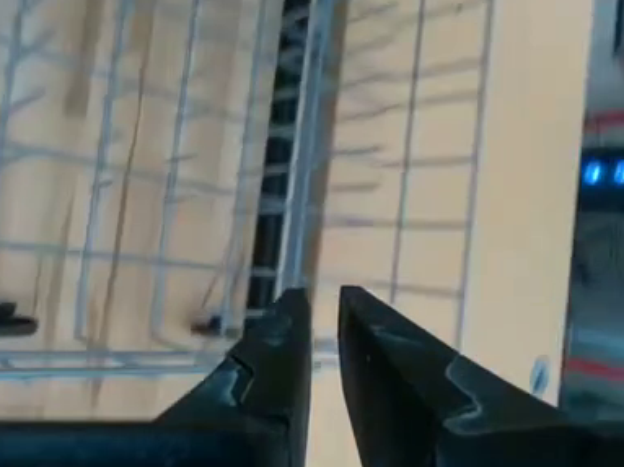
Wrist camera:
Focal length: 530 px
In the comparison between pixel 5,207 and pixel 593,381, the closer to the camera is pixel 5,207.
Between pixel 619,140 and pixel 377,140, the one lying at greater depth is pixel 619,140.
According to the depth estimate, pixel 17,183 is 360 millimetres from the camera.
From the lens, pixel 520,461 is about 44 millimetres away.
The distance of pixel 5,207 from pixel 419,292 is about 512 millimetres.
